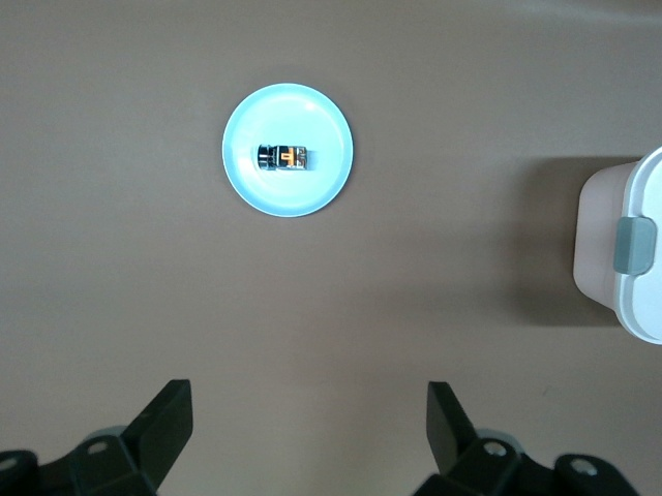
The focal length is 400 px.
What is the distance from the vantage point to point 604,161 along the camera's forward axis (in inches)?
23.01

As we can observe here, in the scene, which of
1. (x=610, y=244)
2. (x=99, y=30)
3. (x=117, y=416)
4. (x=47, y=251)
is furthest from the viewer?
(x=117, y=416)

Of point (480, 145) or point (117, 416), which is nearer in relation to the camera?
point (480, 145)

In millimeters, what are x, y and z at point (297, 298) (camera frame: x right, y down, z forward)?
(-57, 70, 617)

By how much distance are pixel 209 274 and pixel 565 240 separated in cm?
54.2

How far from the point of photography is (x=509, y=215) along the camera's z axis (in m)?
0.60

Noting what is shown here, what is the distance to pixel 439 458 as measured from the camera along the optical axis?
131 millimetres

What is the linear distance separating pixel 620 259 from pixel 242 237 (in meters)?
0.49

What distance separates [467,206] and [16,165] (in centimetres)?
67.2

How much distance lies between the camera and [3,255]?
61.0cm

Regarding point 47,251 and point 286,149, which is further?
point 47,251

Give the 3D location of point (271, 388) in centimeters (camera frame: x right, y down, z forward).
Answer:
(-10.0, 21.7, 64.0)

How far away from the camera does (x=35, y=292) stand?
0.62 meters

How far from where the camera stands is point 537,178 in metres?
0.59

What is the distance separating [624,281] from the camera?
457 millimetres

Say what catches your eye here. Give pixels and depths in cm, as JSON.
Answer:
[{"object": "box", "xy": [631, 249], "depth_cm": 44.6}, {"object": "switch", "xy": [284, 157], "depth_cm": 55.2}]

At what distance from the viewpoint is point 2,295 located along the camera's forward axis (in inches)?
24.36

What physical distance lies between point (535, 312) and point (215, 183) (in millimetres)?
526
